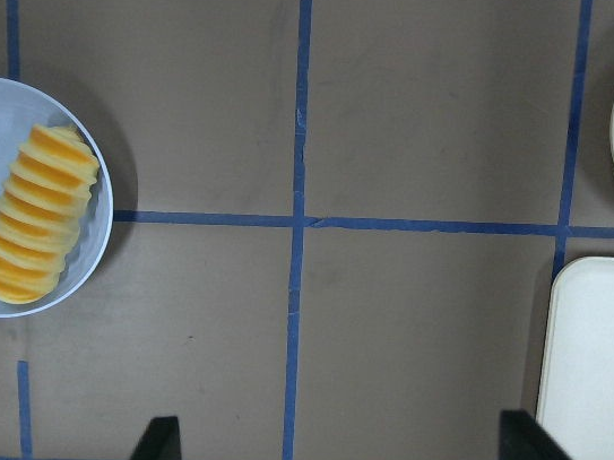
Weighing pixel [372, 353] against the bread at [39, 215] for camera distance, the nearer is the bread at [39, 215].
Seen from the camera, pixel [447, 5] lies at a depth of 0.444 metres.
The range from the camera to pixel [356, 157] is 0.460 metres.
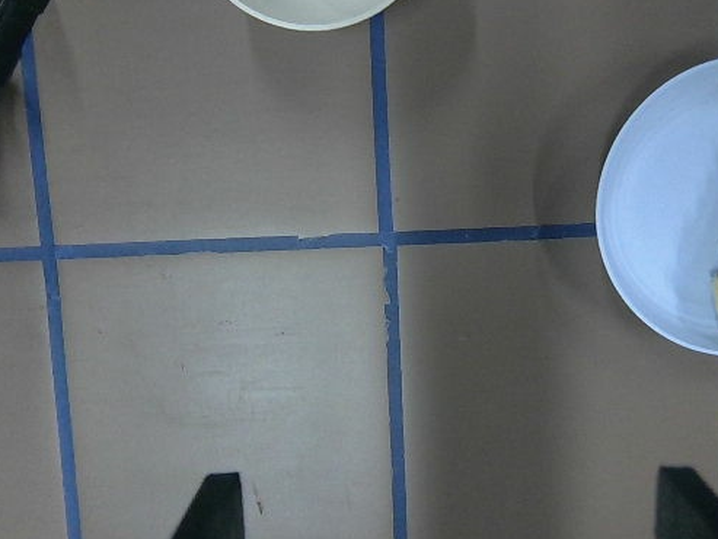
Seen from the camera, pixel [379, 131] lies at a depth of 0.462 metres.
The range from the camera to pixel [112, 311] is 0.491 metres.
